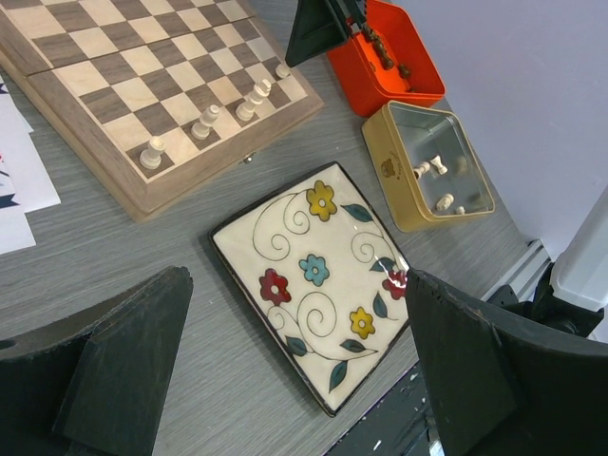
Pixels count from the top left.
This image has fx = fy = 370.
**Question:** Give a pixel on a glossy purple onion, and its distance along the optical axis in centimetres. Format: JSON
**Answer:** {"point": null, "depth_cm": null}

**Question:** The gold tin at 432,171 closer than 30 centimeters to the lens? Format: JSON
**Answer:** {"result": false}

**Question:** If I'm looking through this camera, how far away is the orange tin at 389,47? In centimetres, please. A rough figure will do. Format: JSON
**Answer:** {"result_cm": 69}

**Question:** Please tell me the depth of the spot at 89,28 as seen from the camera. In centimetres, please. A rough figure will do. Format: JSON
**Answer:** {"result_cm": 34}

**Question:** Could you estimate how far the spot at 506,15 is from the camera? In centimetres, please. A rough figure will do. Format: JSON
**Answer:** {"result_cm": 68}

